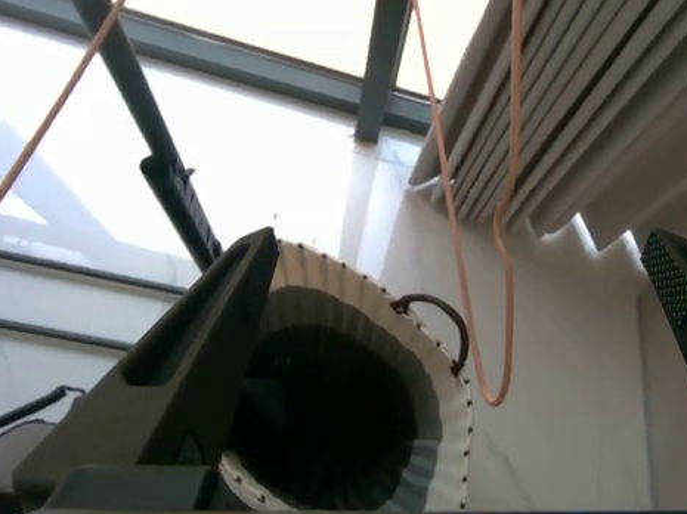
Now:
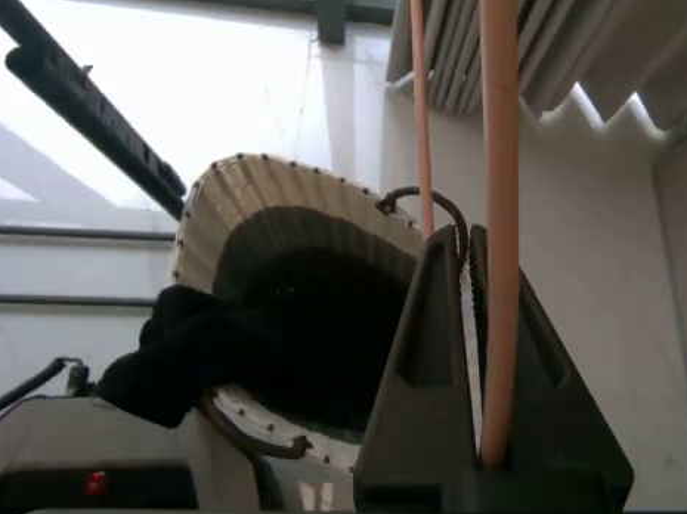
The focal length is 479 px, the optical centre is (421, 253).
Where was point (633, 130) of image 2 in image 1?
[623, 262]
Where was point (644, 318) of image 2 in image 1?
[617, 442]
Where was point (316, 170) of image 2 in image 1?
[343, 265]
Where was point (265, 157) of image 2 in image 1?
[300, 246]
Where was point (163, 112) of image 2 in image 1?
[205, 179]
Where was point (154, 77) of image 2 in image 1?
[205, 147]
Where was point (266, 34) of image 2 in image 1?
[312, 127]
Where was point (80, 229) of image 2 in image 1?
[104, 271]
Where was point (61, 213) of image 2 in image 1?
[90, 253]
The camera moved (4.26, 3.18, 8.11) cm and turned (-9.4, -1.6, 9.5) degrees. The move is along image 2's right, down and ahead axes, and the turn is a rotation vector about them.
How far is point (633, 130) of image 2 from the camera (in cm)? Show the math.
In image 1: (623, 262)
Lens distortion: small
With the camera's turn undone = (623, 262) rotated by (9.4, 1.6, -9.5) degrees = (634, 147)
Parallax in y = 147 - 130 = 17 px
Pixels from centre = 147 - 253 = -106 px
Depth = (focal length * move down - pixels from centre * move ahead) / parallax = (479 * 3.18 - (-106) * 8.11) / 17 = (1523.22 - (-859.66)) / 17 = 2382.88 / 17 = 140.2 cm
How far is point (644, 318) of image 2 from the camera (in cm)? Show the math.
In image 1: (617, 442)
Lens distortion: small
With the camera's turn undone = (617, 442) rotated by (9.4, 1.6, -9.5) degrees = (645, 324)
Parallax in y = 324 - 318 = 6 px, too small to triangulate
Depth: about 133.3 cm
